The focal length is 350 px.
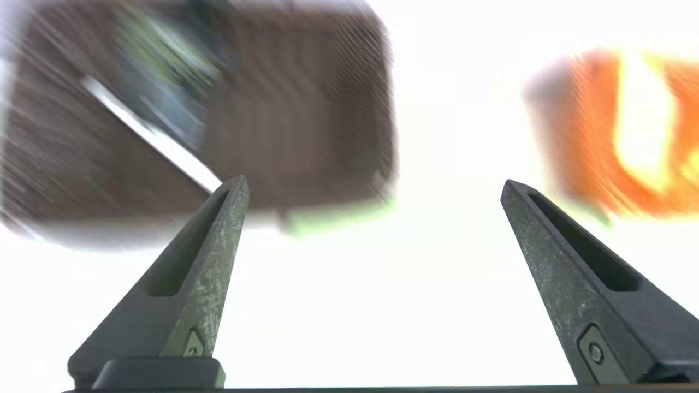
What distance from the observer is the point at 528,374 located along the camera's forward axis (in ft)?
1.206

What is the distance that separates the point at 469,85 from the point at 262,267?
33.3cm

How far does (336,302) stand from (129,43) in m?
0.341

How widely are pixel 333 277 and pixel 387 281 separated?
2.24 inches

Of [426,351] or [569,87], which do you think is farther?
[569,87]

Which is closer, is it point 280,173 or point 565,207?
point 280,173

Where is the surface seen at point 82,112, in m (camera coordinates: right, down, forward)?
(-0.258, -0.084, 0.338)

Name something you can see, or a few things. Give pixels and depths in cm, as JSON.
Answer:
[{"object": "slim white marker pen", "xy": [150, 137], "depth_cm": 34.4}]

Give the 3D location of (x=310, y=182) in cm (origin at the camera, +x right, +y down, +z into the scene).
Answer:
(-4.0, -1.7, 36.6)

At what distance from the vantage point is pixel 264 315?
1.084 feet

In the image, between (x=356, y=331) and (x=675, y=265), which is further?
(x=675, y=265)

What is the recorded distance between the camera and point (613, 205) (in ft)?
1.128

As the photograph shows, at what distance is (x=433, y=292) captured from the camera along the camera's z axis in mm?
368

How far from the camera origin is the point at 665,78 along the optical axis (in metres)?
0.369

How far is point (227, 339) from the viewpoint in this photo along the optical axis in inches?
12.60

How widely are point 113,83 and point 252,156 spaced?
15.6cm

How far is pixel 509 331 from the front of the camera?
37.5 cm

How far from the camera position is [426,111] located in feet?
1.392
